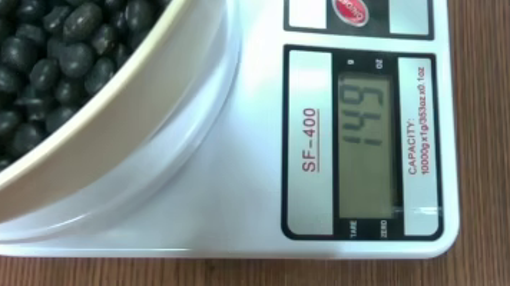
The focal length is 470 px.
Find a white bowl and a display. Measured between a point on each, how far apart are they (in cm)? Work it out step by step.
White bowl: at (156, 73), depth ≈ 8.2 cm
Display: at (363, 93), depth ≈ 16.4 cm
Gap across the image ≈ 4.7 cm
Depth gap = 16.4 - 8.2 = 8.2 cm
Straight-line distance = sqrt(gap across the image^2 + depth gap^2) = sqrt(4.7^2 + 8.2^2) = 9.5 cm
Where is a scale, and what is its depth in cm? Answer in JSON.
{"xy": [297, 166], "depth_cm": 15.6}
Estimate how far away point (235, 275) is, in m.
0.171
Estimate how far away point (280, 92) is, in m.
0.160
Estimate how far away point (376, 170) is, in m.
0.160
